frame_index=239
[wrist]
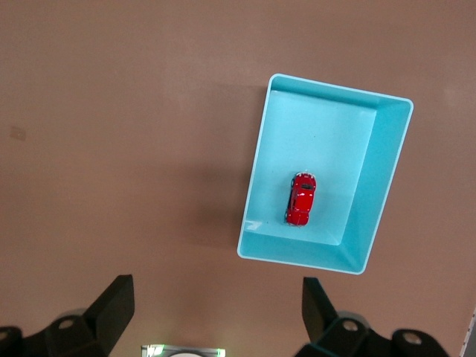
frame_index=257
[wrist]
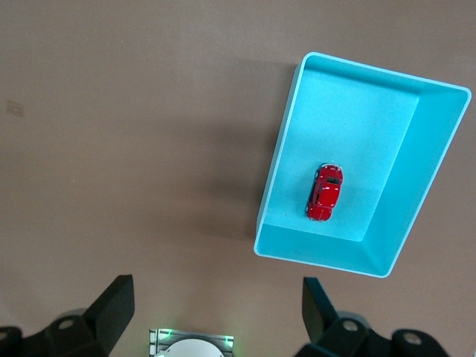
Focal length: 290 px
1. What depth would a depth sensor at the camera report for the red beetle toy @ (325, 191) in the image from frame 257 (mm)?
around 507 mm
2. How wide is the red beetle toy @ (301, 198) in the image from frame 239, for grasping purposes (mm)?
around 44 mm
